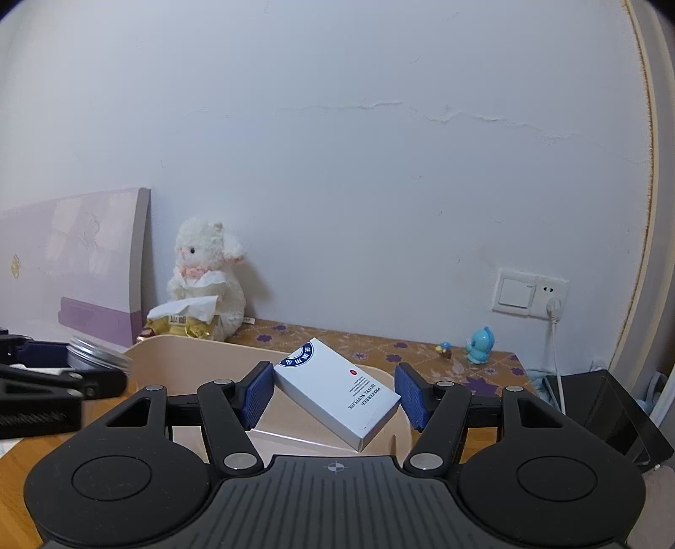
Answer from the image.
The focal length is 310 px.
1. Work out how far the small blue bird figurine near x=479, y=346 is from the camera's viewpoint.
0.530 metres
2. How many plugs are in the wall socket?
There is one plug in the wall socket.
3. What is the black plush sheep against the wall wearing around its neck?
The plush sheep is white rather than black, and it has something pink around its neck.
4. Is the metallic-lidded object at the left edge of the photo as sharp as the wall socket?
No, the object at the left edge looks blurrier than the wall socket.
